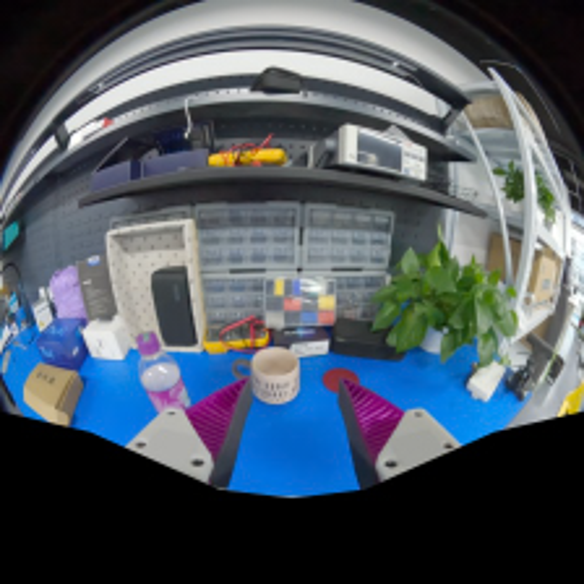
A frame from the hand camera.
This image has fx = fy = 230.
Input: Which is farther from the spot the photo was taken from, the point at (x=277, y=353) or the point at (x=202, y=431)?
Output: the point at (x=277, y=353)
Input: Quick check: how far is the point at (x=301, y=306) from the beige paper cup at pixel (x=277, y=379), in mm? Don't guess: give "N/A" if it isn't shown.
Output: 249mm
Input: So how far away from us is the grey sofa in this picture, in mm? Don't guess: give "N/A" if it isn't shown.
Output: N/A
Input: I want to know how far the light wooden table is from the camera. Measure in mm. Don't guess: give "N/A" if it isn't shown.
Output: N/A
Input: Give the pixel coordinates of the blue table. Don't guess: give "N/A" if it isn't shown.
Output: (x=293, y=449)
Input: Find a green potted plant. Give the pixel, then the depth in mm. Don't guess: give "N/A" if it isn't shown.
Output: (x=449, y=303), 462mm
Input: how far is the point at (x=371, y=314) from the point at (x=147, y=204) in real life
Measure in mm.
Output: 863mm
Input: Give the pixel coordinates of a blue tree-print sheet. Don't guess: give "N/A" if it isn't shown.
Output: N/A
